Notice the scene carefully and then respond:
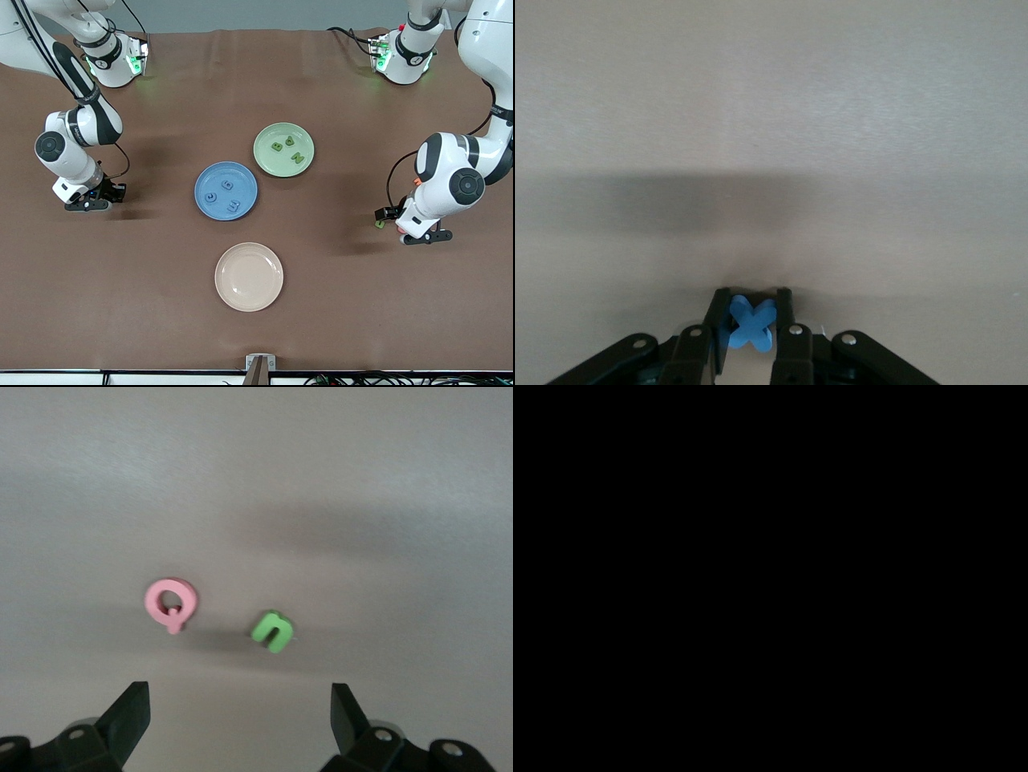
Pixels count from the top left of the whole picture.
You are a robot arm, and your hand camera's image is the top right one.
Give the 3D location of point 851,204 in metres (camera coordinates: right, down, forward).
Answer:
(0.038, 0.005, 0.151)

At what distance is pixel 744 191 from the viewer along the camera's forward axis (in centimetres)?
15.1

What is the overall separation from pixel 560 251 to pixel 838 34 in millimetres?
172

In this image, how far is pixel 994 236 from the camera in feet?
0.498

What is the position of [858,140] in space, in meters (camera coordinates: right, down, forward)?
(0.041, -0.025, 0.148)

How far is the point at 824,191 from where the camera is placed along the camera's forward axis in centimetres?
15.0

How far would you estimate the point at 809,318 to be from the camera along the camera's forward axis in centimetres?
15.7

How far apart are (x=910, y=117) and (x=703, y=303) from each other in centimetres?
13.6

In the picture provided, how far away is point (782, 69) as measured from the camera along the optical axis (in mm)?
145

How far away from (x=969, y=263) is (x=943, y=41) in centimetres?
10.8

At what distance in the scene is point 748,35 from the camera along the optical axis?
0.144 m

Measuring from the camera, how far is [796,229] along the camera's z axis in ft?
0.500

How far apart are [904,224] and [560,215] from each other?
6.71 inches

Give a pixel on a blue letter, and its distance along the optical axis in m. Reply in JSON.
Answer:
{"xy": [749, 323], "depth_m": 0.145}

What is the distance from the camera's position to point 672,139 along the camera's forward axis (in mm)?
149
